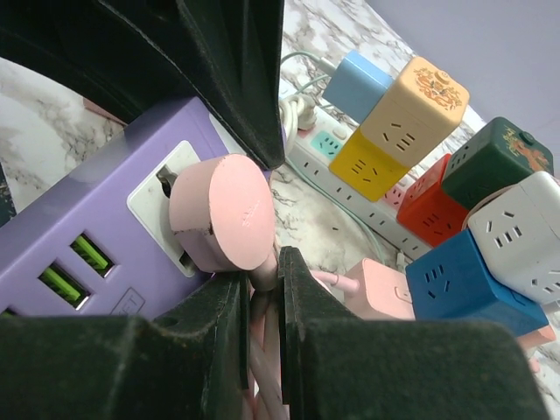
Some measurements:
Q: If this image were projected onto a thin screen and watched from in front of the screen, would the pink plug at 220,200 appear to the left or right of the beige cube plug at 423,107?
A: left
Q: Would moving the beige cube plug at 423,107 rightward in the camera view bring it horizontally closer to the pink plug at 220,200?
A: no
Q: Subtracting the camera distance of the pink plug at 220,200 from that of the blue block at 359,83, is the result positive or negative?
A: positive
Q: If you rotated this photo by 180 degrees, would the beige cube plug at 423,107 be the lower of the two, compared with the pink plug at 220,200?
A: yes
Q: If a sensor reports each object's distance from the lens in meters, which reading would be lower, the pink plug at 220,200 or the beige cube plug at 423,107?
A: the pink plug
